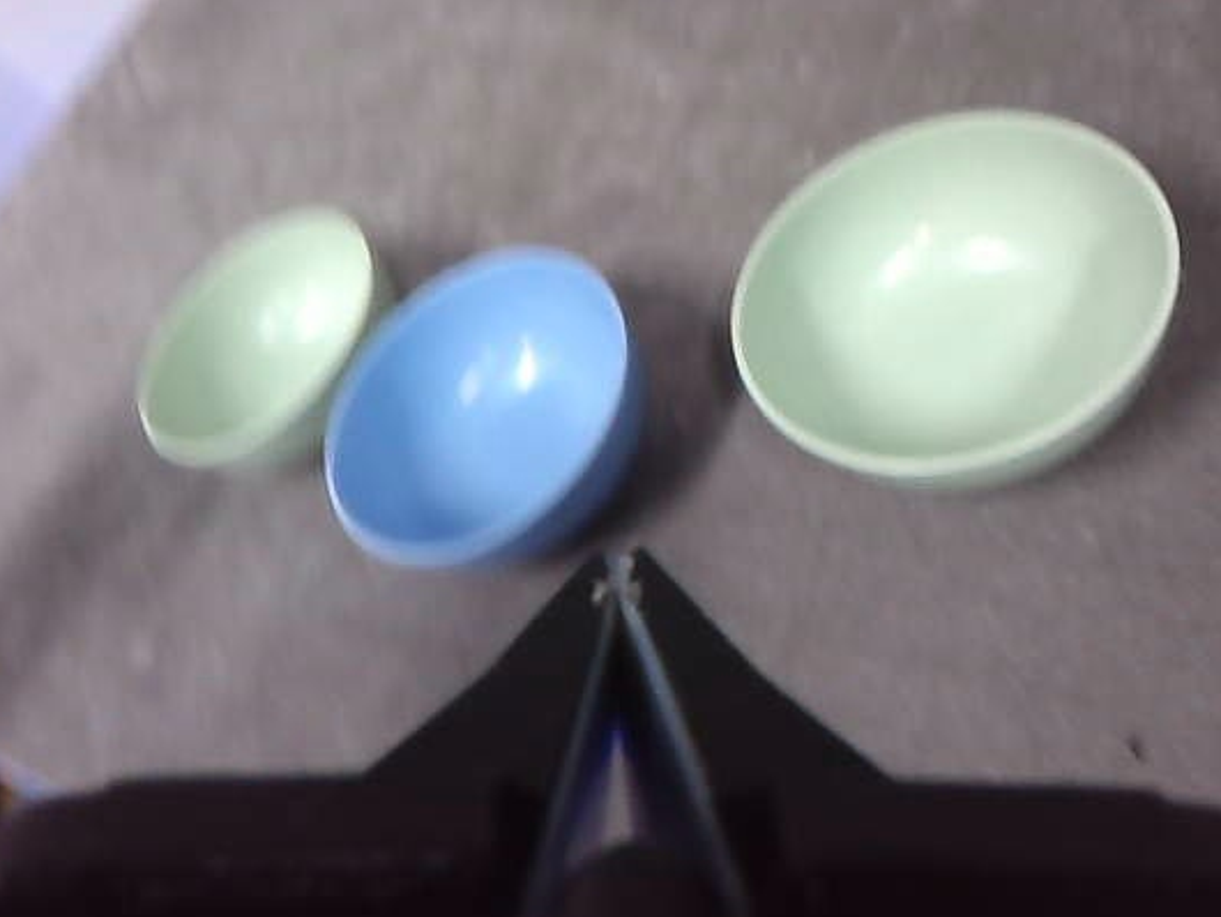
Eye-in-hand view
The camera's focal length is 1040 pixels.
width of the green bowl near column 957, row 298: 135mm
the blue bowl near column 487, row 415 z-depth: 455mm
